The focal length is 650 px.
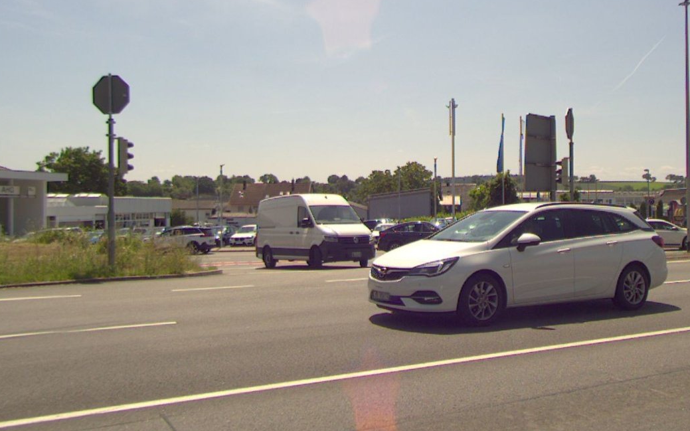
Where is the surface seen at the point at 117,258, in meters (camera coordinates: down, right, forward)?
(0.91, -5.15, 15.28)

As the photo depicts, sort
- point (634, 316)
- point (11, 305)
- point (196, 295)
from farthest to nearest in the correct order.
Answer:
point (196, 295) > point (11, 305) > point (634, 316)

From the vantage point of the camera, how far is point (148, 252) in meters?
16.5

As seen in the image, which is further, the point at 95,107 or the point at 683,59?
the point at 683,59

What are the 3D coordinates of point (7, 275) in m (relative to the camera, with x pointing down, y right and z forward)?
(1.09, -6.53, 13.18)

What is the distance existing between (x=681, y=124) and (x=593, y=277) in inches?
652

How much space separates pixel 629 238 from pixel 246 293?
5.90 m

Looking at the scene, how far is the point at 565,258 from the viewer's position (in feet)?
27.8

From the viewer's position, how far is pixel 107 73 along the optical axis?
16.2 meters

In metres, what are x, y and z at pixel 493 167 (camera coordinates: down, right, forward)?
(-3.22, 10.21, 44.28)

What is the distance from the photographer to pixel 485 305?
26.2 ft

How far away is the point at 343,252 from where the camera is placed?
21137mm

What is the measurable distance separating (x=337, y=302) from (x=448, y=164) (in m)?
50.4

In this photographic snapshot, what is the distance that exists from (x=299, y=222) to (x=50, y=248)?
769 cm

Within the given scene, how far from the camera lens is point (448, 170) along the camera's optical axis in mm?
58493

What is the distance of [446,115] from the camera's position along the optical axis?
5849 cm

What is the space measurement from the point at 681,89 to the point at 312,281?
666 inches

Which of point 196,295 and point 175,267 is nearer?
point 196,295

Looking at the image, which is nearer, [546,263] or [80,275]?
[546,263]

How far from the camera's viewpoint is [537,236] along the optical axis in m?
8.35

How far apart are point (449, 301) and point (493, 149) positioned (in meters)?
36.9

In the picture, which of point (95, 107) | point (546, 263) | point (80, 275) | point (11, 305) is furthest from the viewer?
point (95, 107)

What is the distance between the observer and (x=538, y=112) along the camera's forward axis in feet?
80.2
